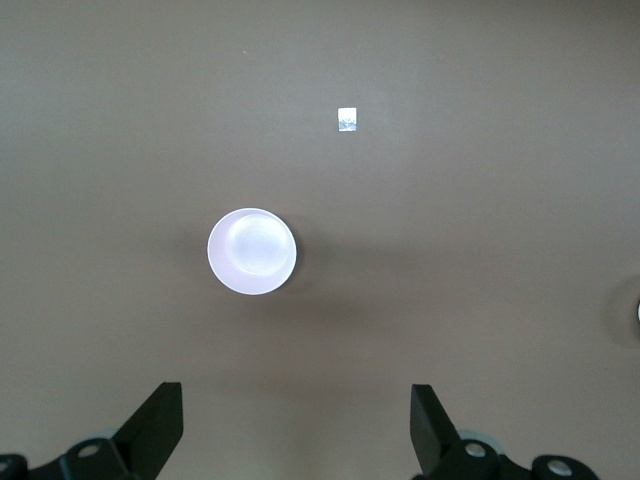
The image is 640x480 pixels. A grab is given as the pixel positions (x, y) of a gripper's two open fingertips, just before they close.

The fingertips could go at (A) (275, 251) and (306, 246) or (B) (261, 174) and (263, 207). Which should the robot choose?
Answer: A

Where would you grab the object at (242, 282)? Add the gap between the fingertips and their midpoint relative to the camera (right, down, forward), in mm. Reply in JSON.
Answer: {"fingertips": [[267, 256], [300, 284]], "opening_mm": 64, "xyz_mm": [-57, 39, 569]}

